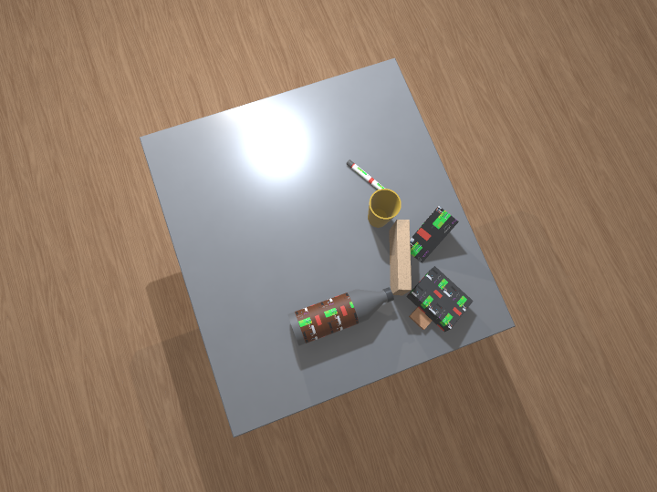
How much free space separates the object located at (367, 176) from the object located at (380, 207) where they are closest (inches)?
1.1
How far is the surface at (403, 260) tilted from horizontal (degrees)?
0
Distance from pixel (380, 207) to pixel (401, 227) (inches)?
4.2
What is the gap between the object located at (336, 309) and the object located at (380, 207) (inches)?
5.4
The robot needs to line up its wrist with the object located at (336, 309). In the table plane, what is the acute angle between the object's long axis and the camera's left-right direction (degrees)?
20
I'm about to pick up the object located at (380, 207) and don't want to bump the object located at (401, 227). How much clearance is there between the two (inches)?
0.3
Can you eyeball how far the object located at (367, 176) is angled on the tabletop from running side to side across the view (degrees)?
41
